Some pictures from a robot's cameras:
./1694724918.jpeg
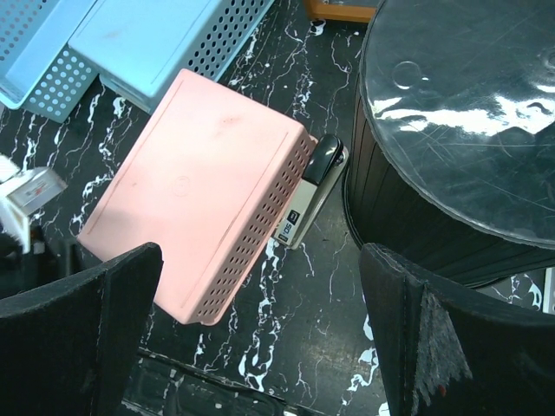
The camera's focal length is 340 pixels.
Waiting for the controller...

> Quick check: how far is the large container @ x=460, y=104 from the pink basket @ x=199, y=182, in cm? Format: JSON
{"answer_cm": 30}
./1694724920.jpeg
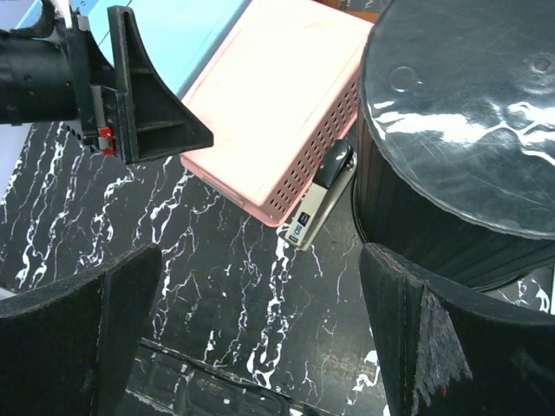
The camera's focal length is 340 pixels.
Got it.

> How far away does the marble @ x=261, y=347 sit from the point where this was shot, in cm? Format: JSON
{"answer_cm": 45}
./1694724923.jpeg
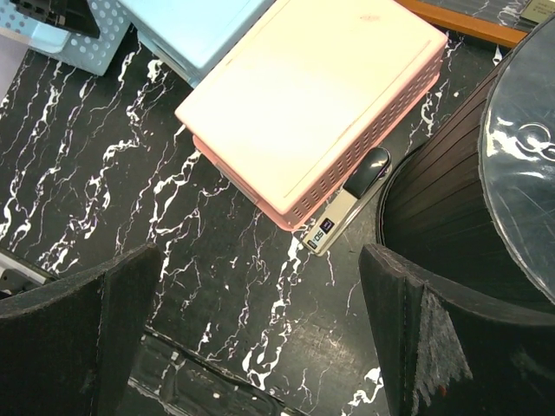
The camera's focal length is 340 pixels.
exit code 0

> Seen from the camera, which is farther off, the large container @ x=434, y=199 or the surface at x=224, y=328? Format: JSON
{"answer": "surface at x=224, y=328"}
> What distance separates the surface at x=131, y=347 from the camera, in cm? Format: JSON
{"answer_cm": 12}
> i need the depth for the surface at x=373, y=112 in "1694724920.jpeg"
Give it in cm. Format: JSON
{"answer_cm": 19}
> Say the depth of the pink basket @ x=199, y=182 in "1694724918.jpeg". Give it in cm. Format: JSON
{"answer_cm": 41}
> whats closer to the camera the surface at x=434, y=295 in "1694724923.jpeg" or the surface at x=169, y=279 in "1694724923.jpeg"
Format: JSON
{"answer": "surface at x=434, y=295 in \"1694724923.jpeg\""}
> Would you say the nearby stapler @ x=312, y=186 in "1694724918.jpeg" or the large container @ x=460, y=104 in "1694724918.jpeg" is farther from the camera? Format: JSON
{"answer": "nearby stapler"}
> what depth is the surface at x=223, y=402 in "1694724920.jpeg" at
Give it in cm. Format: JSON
{"answer_cm": 45}
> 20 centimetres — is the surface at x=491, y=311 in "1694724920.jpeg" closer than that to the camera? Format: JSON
{"answer": true}
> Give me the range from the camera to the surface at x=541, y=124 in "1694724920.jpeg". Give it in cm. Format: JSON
{"answer_cm": 16}
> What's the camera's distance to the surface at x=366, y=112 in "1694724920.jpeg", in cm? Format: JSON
{"answer_cm": 19}
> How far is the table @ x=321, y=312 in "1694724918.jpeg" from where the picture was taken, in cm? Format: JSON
{"answer_cm": 43}
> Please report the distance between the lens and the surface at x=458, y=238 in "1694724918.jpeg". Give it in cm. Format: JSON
{"answer_cm": 18}
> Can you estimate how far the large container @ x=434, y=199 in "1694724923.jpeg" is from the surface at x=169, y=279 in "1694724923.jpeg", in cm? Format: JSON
{"answer_cm": 37}
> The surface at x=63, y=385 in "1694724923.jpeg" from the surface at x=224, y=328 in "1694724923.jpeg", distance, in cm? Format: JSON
{"answer_cm": 39}
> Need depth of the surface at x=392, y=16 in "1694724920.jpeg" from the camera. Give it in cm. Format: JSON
{"answer_cm": 20}
